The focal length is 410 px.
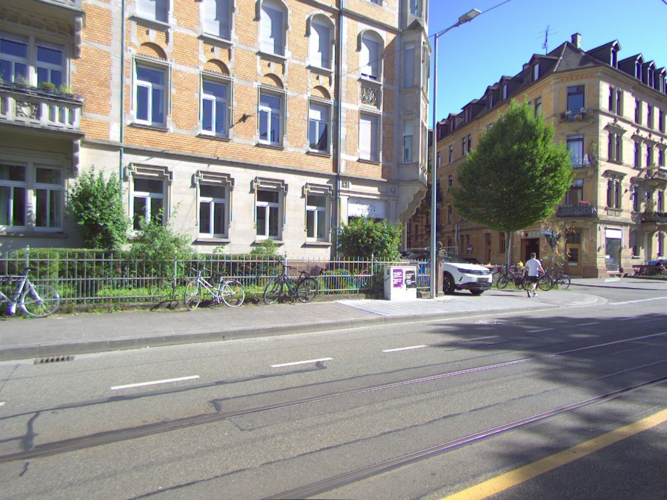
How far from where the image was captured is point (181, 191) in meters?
15.7

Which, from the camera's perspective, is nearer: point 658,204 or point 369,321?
point 369,321

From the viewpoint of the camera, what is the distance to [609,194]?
34.2 m

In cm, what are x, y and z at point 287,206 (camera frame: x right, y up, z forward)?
(-209, 186, 1817)

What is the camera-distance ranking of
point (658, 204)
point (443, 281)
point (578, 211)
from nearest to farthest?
point (443, 281) < point (578, 211) < point (658, 204)

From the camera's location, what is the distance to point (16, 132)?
41.4 feet

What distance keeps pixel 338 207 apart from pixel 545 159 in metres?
10.7

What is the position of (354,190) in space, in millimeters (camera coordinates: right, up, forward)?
(994, 2774, 20108)

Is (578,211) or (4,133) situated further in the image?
(578,211)

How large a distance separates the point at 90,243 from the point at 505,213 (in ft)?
60.2

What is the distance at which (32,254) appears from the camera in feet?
27.5

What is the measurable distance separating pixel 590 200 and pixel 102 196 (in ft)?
110

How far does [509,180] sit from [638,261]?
2073cm

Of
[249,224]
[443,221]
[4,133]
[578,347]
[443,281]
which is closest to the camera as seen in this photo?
[578,347]

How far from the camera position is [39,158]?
13047 mm

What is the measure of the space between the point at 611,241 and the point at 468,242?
12.7m

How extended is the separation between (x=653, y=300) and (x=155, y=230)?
16.7 metres

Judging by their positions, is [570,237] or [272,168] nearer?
[272,168]

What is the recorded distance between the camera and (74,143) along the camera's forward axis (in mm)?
12842

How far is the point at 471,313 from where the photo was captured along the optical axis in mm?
11213

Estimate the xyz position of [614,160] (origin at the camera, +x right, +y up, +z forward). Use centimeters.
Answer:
(2250, 690, 3442)

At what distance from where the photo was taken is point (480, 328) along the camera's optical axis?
8590 mm

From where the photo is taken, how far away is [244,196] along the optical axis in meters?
17.1
